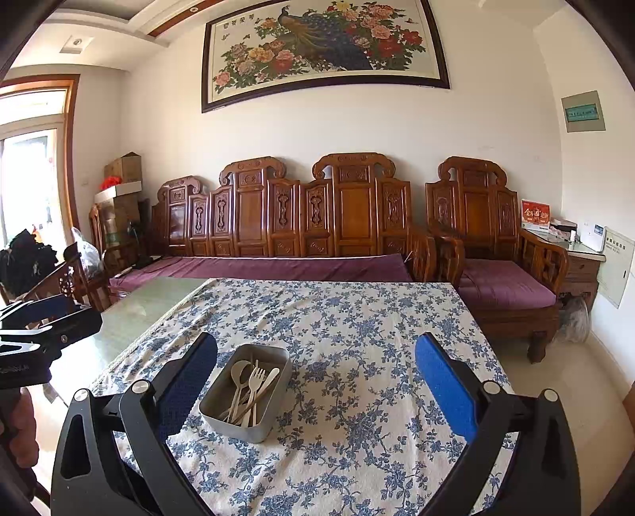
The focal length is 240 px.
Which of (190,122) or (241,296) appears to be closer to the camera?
(241,296)

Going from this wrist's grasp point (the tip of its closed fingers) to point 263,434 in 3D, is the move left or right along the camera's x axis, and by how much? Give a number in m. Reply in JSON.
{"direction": "left", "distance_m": 0.088}

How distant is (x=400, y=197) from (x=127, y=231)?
2171mm

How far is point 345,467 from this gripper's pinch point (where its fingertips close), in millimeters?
312

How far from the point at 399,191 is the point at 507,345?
1.085 metres

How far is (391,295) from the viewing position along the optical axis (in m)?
0.787

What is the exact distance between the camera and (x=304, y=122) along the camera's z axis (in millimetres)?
1426

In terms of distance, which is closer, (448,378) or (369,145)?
(448,378)

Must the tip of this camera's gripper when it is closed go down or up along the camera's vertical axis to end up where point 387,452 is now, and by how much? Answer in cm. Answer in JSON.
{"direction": "down", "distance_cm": 25.8}

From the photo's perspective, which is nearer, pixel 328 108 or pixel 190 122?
pixel 328 108

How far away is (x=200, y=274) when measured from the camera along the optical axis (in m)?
1.358

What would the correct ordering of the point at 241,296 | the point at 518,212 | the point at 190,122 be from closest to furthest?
the point at 241,296 < the point at 518,212 < the point at 190,122

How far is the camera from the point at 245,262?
1.530m

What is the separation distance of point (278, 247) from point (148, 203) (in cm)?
141.7

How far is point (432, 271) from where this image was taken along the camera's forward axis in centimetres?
90.9

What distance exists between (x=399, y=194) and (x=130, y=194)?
2.194 metres

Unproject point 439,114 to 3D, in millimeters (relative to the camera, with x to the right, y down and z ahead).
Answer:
(803, -1002, 1216)

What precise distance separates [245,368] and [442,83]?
1.851 m

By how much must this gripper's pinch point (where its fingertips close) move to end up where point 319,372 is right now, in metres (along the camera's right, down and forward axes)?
(0.006, 0.188, 0.364)

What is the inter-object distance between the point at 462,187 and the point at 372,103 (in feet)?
2.598

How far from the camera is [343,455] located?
11.95 inches

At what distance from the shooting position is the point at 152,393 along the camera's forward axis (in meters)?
0.062

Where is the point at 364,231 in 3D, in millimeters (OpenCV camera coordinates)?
(299, -225, 1482)

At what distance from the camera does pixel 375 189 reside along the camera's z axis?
142.6 centimetres

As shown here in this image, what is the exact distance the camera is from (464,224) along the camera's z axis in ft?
4.353

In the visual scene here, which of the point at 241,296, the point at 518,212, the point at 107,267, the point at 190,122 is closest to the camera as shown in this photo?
the point at 241,296

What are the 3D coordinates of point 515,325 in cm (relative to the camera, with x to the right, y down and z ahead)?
(92.4, 26.7, 82.9)
